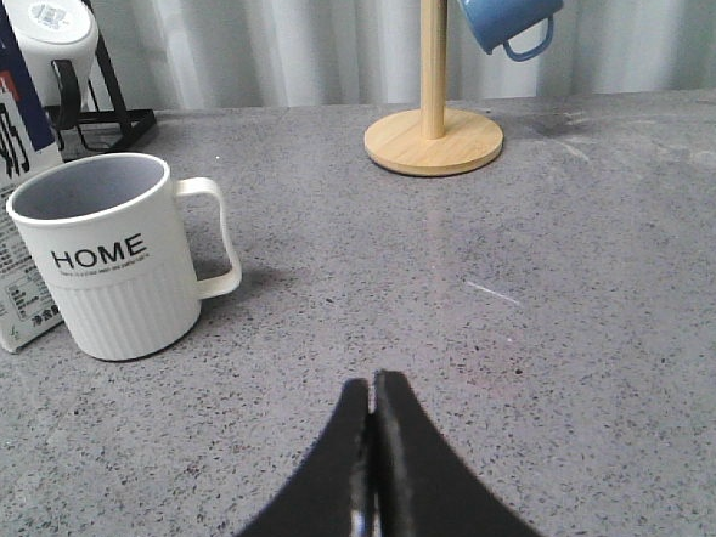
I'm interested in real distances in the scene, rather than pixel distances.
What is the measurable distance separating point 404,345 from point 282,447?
0.299 feet

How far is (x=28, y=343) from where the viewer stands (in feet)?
1.22

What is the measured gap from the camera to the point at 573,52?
683mm

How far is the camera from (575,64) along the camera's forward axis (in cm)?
69.3

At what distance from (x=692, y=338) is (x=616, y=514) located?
12.5 cm

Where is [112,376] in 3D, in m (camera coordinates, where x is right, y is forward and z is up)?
(-0.137, 0.340, -0.060)

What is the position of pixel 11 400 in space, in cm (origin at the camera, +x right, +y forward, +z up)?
(-18.8, 33.1, -7.1)

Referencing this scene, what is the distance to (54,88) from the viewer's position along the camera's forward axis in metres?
0.53

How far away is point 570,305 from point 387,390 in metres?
0.28

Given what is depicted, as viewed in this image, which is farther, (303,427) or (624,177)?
(624,177)

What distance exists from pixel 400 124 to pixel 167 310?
325 millimetres

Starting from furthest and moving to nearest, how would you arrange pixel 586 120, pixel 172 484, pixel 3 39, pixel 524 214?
pixel 586 120, pixel 524 214, pixel 3 39, pixel 172 484

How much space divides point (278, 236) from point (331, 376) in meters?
0.16

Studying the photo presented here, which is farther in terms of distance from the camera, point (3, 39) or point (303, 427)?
point (3, 39)

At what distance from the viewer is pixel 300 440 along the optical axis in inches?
11.50

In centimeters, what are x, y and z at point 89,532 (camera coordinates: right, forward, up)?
(-11.5, 26.2, -11.3)

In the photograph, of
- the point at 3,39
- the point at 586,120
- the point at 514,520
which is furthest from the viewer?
the point at 586,120

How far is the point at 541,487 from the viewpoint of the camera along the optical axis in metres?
0.26

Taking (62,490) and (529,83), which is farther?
(529,83)

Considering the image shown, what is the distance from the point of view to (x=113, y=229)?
0.30 m

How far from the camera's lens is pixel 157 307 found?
338 mm

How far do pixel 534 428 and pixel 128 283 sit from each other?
0.719 ft

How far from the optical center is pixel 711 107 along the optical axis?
1.915 feet
